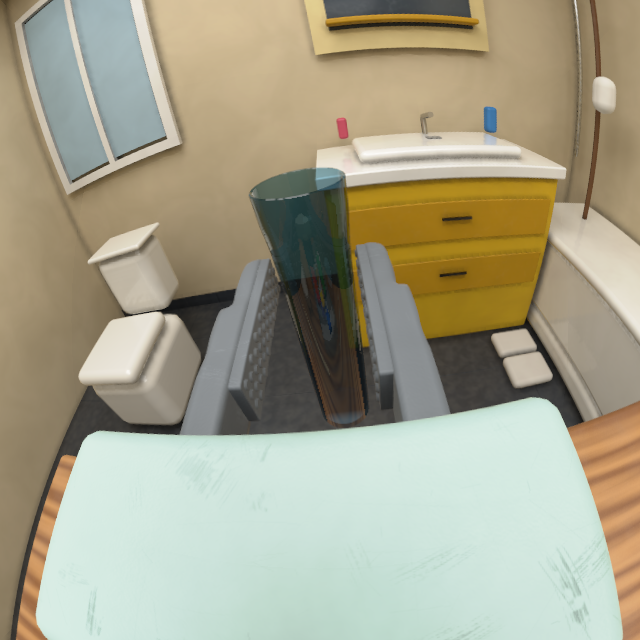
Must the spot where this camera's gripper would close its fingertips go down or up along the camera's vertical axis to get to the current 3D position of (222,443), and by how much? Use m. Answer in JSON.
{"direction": "down", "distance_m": 0.049}

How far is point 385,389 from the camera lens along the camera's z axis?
72mm

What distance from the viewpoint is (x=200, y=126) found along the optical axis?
131.0cm

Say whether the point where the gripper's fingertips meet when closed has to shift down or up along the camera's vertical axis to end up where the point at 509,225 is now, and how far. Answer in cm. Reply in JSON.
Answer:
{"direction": "up", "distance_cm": 34.4}

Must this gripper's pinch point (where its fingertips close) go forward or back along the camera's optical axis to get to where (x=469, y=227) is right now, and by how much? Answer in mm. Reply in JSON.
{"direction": "forward", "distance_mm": 948}

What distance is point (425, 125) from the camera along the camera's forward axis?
3.768ft

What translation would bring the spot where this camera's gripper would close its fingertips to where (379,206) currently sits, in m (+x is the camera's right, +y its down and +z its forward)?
(0.211, -0.370, 0.923)

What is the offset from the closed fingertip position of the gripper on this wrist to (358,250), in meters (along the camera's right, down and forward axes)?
(0.015, 0.005, -0.022)

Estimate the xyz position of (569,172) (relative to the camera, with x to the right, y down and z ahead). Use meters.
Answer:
(1.531, -0.905, 1.365)

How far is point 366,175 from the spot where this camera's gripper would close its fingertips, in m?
0.955

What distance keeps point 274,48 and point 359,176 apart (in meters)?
0.853

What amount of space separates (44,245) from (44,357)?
0.666 metres

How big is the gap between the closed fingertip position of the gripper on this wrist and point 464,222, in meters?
1.134

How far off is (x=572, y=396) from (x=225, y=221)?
6.440ft

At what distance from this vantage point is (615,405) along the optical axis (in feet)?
2.452

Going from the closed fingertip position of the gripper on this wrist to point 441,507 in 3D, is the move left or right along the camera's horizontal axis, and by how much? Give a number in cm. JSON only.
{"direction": "right", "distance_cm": 1.6}

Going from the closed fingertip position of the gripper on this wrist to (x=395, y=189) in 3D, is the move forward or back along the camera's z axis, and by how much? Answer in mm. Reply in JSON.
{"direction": "forward", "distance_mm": 878}

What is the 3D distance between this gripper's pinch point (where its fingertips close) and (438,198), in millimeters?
1068

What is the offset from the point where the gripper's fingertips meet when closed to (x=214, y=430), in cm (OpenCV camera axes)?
(-2.1, 5.4, -6.9)

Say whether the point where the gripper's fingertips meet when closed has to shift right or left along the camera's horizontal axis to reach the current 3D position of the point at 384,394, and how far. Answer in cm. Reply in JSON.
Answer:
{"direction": "right", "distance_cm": 1.7}
